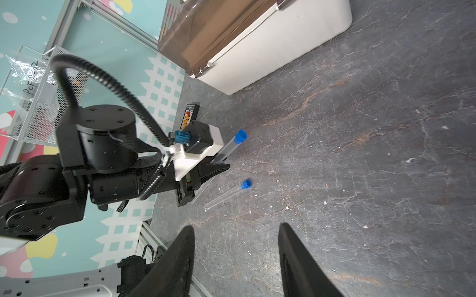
The blue stopper @ <247, 184> lies ahead of the gripper tips, along the gripper axis, by 8.9 in.
The off-center distance of the blue stopper @ <247, 184> from the gripper centerline is 1.0 in right.
